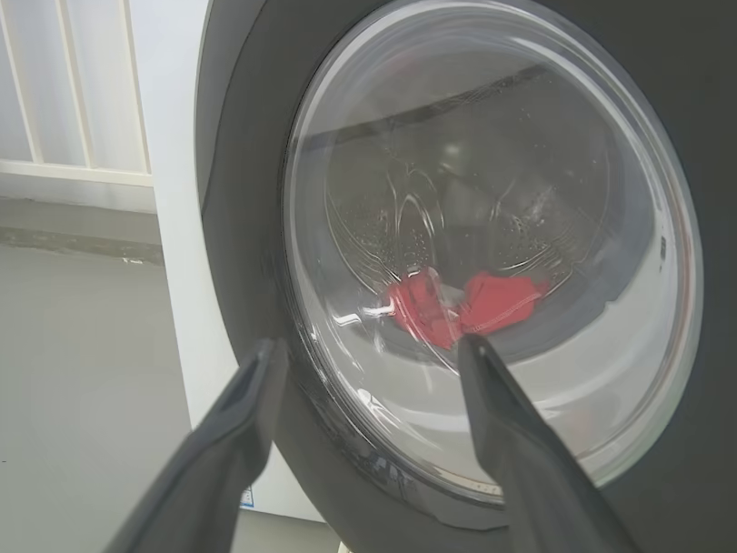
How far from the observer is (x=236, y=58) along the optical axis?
324 mm

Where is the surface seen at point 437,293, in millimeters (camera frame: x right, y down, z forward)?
(79, 20, 498)

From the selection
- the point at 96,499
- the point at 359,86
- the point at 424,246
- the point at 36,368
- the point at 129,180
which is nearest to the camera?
the point at 359,86

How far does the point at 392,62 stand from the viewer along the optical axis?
344 mm

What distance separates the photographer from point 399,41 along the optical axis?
13.15 inches

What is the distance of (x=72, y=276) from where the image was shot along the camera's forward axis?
121.8 centimetres

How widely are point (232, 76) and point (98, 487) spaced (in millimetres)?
648

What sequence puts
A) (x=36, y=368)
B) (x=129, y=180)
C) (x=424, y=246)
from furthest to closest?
(x=129, y=180) → (x=36, y=368) → (x=424, y=246)

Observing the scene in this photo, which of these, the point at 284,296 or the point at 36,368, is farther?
the point at 36,368

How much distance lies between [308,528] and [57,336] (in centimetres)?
75.0

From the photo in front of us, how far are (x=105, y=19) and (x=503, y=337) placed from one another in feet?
3.769

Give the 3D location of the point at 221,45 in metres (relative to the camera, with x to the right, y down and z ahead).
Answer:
(-0.111, -0.174, 0.328)

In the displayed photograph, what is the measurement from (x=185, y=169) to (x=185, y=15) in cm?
12.3

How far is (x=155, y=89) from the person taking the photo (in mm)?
363

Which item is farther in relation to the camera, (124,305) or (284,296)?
(124,305)

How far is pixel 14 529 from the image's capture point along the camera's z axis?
0.584m

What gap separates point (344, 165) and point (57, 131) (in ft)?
3.782

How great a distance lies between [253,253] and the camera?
1.308 ft

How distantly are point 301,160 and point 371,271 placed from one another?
15.7 cm

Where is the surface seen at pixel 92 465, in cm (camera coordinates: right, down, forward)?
(-43.9, 30.1, 68.8)

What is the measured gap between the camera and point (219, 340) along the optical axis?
0.479 m

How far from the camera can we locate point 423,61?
13.65 inches
